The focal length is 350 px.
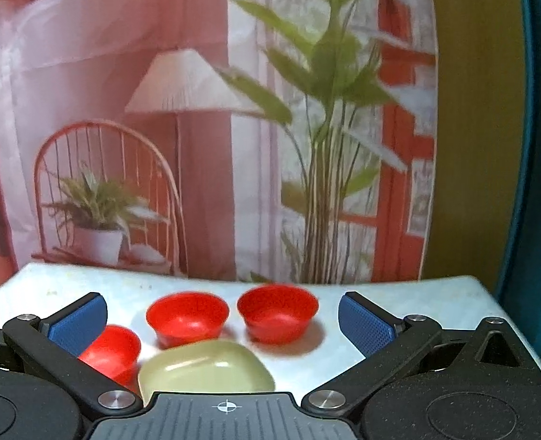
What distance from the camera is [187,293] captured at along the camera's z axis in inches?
21.16

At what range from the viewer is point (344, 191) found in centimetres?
67.6

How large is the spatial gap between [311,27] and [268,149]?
0.814 feet

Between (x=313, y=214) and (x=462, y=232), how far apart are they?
335mm

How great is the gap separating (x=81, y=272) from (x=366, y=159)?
2.077 feet

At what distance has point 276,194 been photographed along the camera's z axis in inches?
27.62

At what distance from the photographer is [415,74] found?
0.59 meters

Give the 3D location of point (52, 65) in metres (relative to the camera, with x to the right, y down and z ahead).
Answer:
(-0.494, -0.360, 0.662)

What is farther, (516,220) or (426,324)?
(516,220)

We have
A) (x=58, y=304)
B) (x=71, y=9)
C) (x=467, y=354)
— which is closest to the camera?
(x=467, y=354)

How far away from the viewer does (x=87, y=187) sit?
2.459 ft

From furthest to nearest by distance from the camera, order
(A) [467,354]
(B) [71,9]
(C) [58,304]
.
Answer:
(B) [71,9] > (C) [58,304] > (A) [467,354]

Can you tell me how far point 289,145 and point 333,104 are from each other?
0.11 m

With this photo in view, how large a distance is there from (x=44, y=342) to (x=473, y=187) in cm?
77.4

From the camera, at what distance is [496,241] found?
0.72 m

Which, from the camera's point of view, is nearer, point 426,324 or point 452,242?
point 426,324

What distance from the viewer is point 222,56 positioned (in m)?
0.62

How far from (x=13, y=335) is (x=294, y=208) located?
2.128 ft

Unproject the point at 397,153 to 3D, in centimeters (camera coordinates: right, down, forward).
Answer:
(24.1, -12.2, 64.0)

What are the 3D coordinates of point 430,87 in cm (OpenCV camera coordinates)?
(30.5, -24.0, 59.1)

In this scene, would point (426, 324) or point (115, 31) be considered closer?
point (426, 324)

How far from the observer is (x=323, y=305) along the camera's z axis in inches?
23.58

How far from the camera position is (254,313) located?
543 mm
